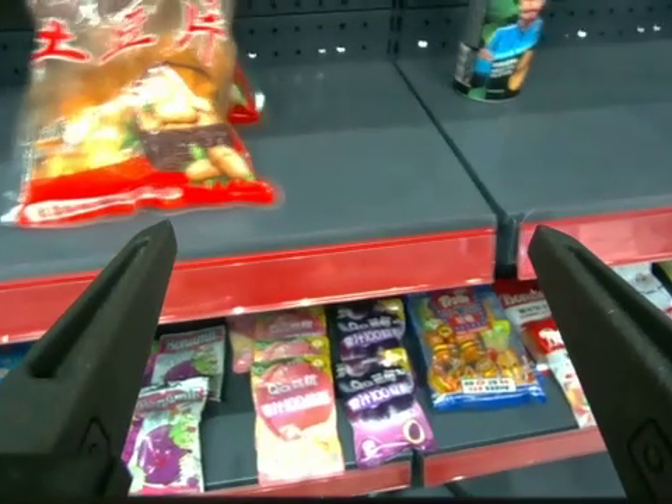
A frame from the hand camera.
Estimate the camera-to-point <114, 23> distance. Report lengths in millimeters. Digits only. 322
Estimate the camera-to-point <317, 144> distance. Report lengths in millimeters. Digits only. 394
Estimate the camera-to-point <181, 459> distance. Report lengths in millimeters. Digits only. 574
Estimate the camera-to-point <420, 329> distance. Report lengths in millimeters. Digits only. 712
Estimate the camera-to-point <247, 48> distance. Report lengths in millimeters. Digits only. 499
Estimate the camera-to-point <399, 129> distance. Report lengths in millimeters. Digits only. 416
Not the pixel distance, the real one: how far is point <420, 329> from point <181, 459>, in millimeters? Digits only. 385
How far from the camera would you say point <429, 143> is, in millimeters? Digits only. 398
